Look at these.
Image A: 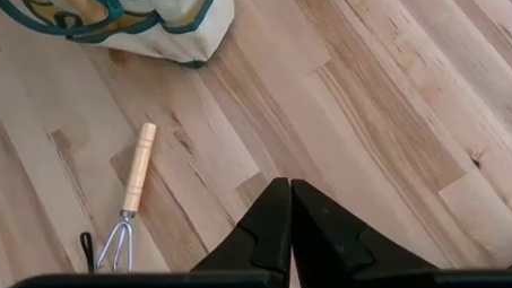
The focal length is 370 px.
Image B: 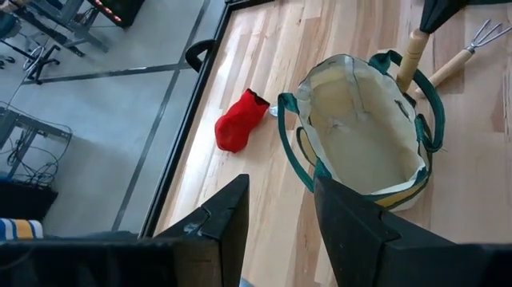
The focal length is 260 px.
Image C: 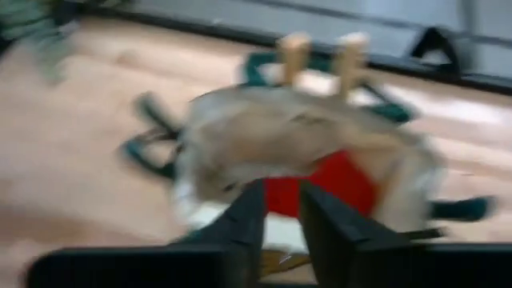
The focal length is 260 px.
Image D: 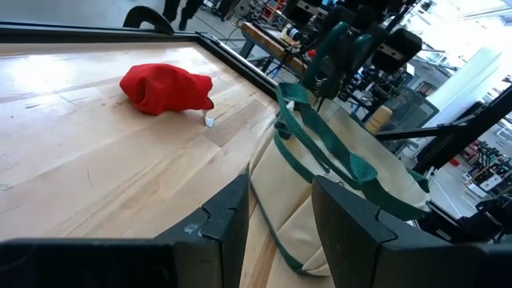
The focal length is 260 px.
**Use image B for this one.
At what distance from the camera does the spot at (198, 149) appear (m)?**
0.603

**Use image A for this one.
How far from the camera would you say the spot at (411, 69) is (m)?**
0.372

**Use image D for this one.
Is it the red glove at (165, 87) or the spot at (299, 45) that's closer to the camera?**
red glove at (165, 87)

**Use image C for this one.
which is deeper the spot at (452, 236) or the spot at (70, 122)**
spot at (70, 122)

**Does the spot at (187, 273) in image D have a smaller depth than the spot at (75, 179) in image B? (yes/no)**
Yes

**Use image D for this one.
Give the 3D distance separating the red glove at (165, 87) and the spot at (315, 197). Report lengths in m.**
0.309

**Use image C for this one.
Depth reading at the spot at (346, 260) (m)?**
0.062

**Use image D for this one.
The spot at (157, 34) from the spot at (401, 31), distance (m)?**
0.482

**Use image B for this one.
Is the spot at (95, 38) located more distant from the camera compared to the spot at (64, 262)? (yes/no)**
Yes

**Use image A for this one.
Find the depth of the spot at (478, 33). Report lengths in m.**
0.366

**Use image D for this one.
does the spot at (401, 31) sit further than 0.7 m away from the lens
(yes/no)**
No

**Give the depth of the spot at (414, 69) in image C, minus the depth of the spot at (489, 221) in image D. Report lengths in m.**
-0.372

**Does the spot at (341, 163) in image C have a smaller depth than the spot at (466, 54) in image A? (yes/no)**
Yes

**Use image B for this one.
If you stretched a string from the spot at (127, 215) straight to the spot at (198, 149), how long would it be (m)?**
1.539

